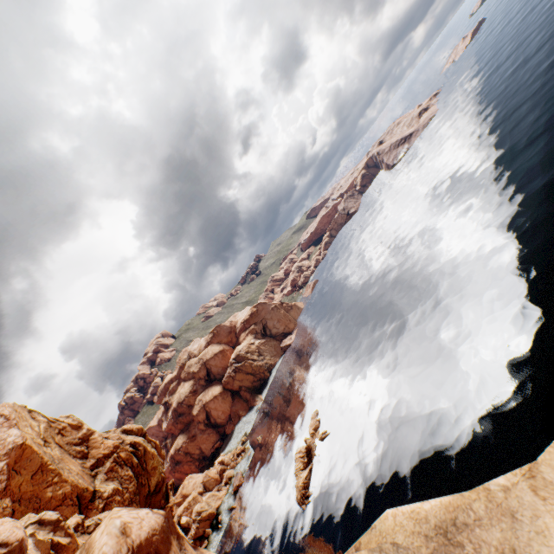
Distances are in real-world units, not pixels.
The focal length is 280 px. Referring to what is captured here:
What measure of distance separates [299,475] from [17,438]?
135 feet

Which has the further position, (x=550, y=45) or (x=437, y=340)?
(x=550, y=45)

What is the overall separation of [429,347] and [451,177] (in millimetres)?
51501

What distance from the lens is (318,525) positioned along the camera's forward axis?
131 feet

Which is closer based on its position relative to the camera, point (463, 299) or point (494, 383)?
point (494, 383)

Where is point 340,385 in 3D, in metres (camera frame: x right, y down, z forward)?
(13.21, 22.56, 57.53)

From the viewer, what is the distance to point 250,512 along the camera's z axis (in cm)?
5856

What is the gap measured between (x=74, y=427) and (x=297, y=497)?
37.0 m

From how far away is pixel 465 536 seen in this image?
12.9ft

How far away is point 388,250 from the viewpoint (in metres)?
78.6

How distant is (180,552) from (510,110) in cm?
9311

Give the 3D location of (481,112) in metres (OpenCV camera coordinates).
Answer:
(58.71, -47.29, 79.44)

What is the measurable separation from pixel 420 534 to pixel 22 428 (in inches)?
1840

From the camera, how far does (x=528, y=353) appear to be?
1136 inches

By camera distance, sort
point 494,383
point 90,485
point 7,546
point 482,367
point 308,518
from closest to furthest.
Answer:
point 7,546, point 494,383, point 482,367, point 90,485, point 308,518

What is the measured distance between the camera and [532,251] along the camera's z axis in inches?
1415

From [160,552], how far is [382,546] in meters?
3.77

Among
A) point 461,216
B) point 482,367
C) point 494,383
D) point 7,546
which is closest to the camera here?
point 7,546

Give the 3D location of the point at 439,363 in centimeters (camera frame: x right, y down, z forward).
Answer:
(2249, 1193, 3838)

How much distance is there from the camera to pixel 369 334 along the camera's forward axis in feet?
196

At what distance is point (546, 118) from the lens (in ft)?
166

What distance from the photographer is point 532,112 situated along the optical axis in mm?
55656

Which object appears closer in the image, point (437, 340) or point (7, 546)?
point (7, 546)
